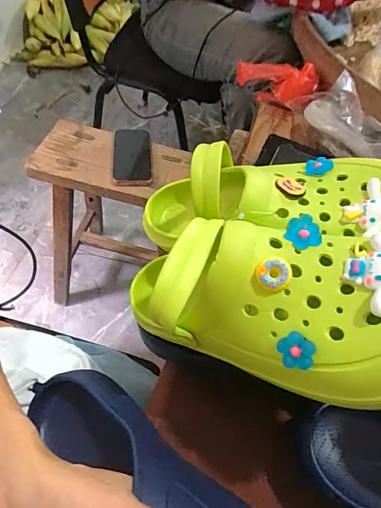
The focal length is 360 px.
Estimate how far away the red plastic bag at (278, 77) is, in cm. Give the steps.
Endpoints: (236, 82), (319, 82)
Physical size ≈ 15.2 cm
Size in pixels = 319 - 236 = 83 px
Distance = focal length * physical size / size in pixels = 360 * 15.2 / 83 = 65.9 cm
